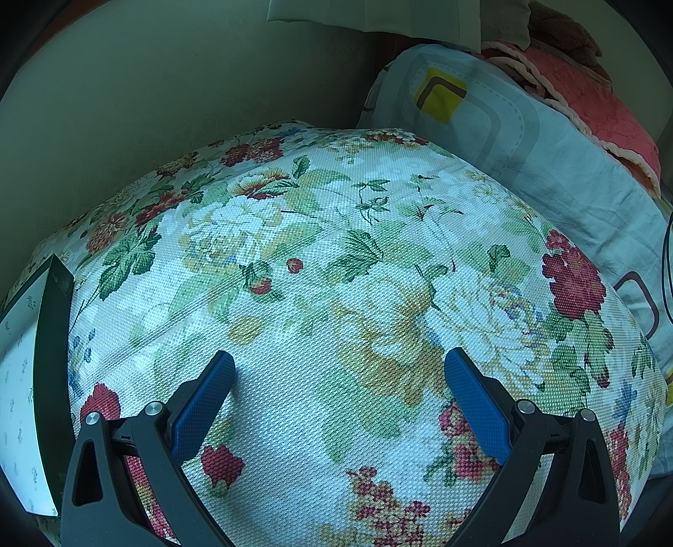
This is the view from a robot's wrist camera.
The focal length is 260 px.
Question: The surface at [218, 91] is how far from the camera?
Answer: approximately 29 cm

Question: Where along the depth axis is the surface at [425, 422], counting from the camera?
Answer: approximately 9 cm

Question: From where this photo was taken, how far away is the surface at [351, 252]?
Answer: approximately 15 cm

Question: For the surface at [313, 150] and the surface at [217, 239], whose distance to the camera is larger?
Answer: the surface at [313, 150]

